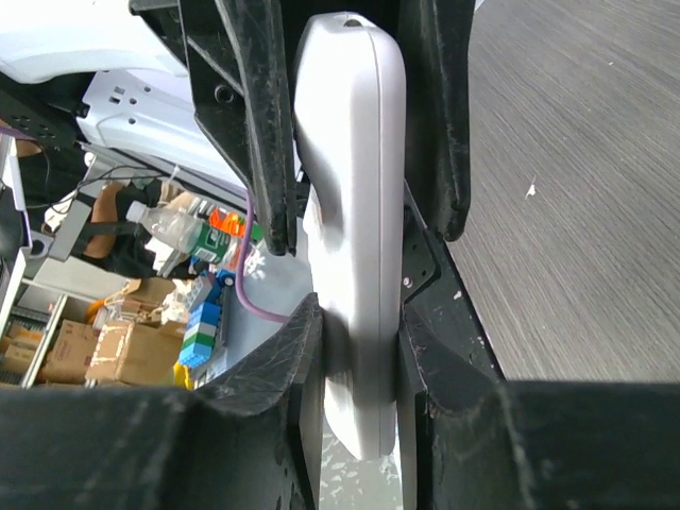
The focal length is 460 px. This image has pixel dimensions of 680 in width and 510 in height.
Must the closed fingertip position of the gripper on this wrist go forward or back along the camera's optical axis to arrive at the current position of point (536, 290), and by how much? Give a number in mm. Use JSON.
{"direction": "forward", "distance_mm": 210}

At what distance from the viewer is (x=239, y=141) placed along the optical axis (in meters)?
0.138

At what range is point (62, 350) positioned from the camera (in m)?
3.532

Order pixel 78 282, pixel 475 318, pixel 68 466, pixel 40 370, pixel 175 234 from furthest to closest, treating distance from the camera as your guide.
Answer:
pixel 78 282
pixel 40 370
pixel 175 234
pixel 475 318
pixel 68 466

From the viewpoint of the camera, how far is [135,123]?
1.381 feet

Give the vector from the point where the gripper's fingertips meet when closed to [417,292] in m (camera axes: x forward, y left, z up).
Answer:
(0.322, -0.072, -0.022)

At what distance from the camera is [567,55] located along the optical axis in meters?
0.425

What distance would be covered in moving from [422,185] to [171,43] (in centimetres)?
22.8

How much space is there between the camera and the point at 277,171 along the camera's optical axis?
0.319ft

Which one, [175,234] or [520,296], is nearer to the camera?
[520,296]

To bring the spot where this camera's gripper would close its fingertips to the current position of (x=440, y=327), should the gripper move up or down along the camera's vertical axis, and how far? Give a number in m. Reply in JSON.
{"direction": "down", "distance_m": 0.052}

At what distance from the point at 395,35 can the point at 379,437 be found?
4.56 inches

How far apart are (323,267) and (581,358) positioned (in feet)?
0.883

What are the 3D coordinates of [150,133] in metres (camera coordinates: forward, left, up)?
(0.426, 0.170, 0.110)

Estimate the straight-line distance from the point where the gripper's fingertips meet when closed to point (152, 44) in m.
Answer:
0.232

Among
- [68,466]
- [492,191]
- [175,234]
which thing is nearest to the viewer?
[68,466]

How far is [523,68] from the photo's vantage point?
18.56 inches

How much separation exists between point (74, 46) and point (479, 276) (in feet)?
1.169

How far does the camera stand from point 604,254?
1.055 feet

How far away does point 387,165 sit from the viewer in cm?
9.3

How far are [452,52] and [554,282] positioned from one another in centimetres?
29.3

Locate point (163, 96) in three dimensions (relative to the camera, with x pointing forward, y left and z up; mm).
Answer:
(430, 160, 145)

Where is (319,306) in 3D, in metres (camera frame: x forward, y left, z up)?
(0.132, 0.006, -0.015)

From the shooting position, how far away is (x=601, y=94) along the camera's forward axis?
376 mm

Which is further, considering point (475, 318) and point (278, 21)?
point (475, 318)

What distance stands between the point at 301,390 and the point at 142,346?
11.289 feet

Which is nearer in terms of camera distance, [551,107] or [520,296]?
[520,296]
